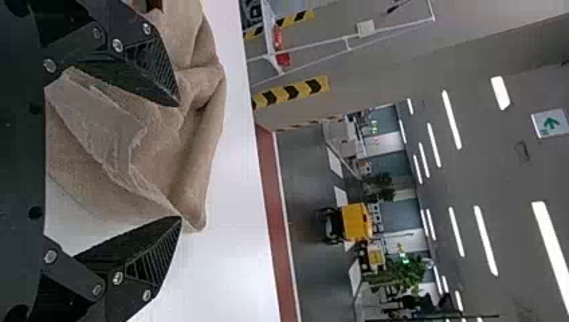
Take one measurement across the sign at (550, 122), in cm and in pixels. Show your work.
Actual span ≈ 22.3 cm
Edge pixels: (548, 110), (552, 135)
Apparent span = √((552 − 548)² + (135 − 110)²) = 25 px
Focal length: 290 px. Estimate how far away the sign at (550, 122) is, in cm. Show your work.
Distance = focal length × actual span / apparent span = 290 × 22.3 / 25 = 258.7 cm
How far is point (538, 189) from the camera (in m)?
3.267
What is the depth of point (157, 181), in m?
0.310
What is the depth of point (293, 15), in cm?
245.3
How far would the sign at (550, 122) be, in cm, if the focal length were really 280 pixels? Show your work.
Distance = focal length × actual span / apparent span = 280 × 22.3 / 25 = 249.8 cm
